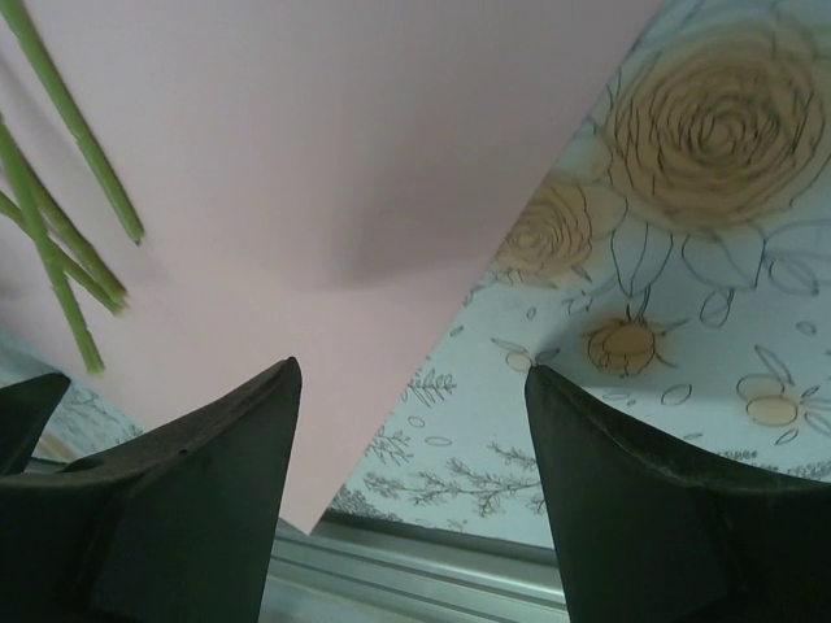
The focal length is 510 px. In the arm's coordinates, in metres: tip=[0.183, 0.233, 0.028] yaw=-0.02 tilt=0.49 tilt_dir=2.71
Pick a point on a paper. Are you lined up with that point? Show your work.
Paper: at (325, 170)
Going straight down, the gripper lands at: (434, 343)
Gap right in the picture ≈ -0.032 m
Gap up in the picture ≈ 0.050 m
Picture right, in the arm's axes = (cos(yaw), sin(yaw)) = (cos(-0.02), sin(-0.02)) = (1.000, -0.020)
Picture up, in the arm's axes = (-sin(yaw), cos(yaw)) = (0.020, 1.000)
Move = gap right * picture right + gap up * picture up = -0.032 * (1.000, -0.020) + 0.050 * (0.020, 1.000) = (-0.031, 0.051) m
Target = tip + move = (0.183, 0.233) + (-0.031, 0.051) = (0.152, 0.284) m
Length of the move = sqrt((-0.031)^2 + 0.051^2) = 0.060 m
Lined up (within 0.02 m)? 0.060 >= 0.02, so no
